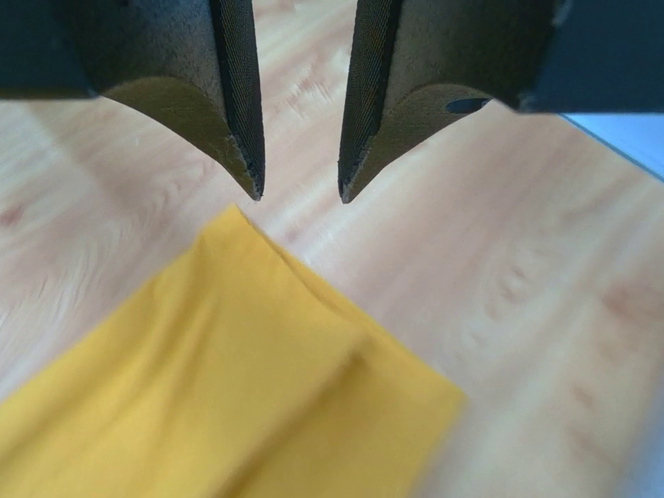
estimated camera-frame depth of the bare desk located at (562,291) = 0.284 metres
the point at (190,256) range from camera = 0.265 metres
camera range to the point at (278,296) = 0.261 metres
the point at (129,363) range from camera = 0.233 metres
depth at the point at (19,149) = 0.286 metres
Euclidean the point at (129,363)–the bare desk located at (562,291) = 0.257 metres
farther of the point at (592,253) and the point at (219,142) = the point at (592,253)
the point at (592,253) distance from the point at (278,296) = 0.203 metres
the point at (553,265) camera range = 0.292 metres
